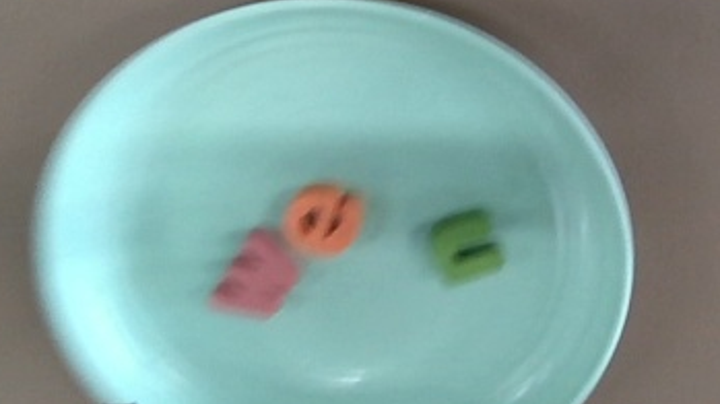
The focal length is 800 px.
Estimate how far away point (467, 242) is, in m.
0.282
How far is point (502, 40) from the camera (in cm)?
26.4
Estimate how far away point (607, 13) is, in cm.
26.0
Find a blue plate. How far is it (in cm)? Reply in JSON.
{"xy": [397, 386], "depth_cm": 31.0}
